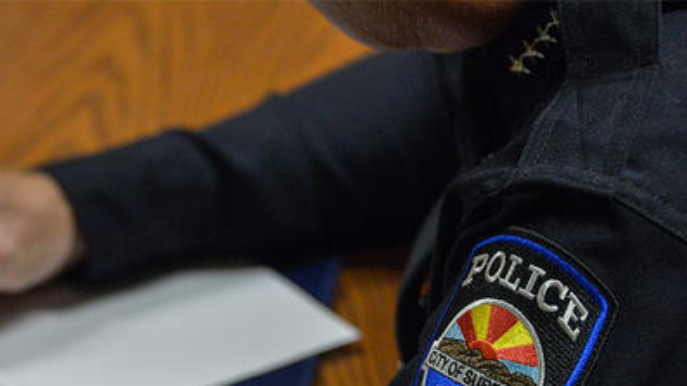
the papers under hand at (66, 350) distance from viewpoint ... 114 cm
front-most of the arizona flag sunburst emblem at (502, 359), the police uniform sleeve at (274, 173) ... The arizona flag sunburst emblem
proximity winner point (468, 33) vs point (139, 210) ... Point (468, 33)
